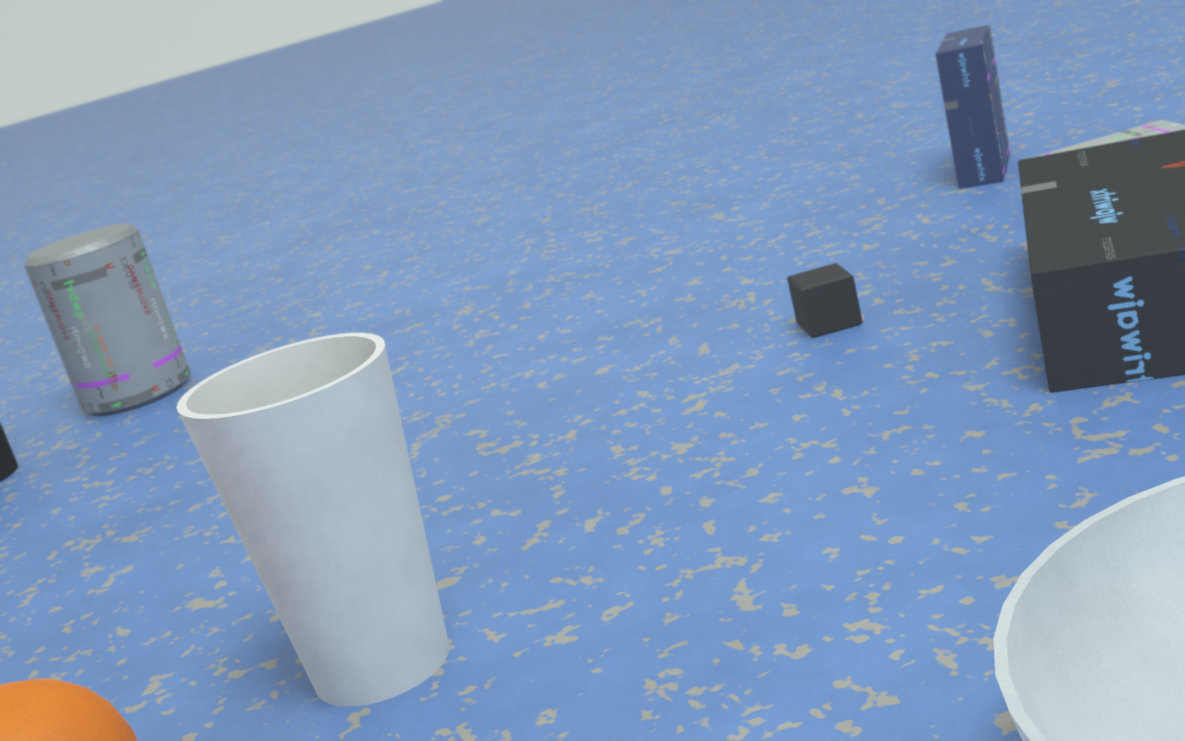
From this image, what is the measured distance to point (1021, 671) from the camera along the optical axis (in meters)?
0.338

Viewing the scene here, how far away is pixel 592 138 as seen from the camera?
4.764 feet

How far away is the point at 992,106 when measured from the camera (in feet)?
2.906

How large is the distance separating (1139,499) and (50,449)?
69.1 cm

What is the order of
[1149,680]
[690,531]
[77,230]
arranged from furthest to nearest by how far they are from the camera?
[77,230] > [690,531] > [1149,680]

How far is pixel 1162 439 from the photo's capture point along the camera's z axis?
514mm

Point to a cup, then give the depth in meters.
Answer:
[327, 509], 0.449 meters

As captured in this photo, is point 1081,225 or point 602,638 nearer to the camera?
point 602,638

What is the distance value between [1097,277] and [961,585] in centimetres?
16.6

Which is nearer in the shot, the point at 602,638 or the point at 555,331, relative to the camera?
the point at 602,638

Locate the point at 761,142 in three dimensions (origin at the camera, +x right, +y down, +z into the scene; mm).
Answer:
(146, -197, 1213)

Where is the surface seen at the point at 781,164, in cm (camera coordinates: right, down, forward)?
(15.0, -16.3, 111.0)

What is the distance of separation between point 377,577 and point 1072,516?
0.775 ft

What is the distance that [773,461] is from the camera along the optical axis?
0.583m

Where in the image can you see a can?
[108, 320]

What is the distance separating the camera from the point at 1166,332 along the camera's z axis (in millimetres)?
555

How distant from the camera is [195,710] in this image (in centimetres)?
50.6

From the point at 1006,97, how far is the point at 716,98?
0.419m

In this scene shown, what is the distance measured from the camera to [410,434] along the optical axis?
729 millimetres
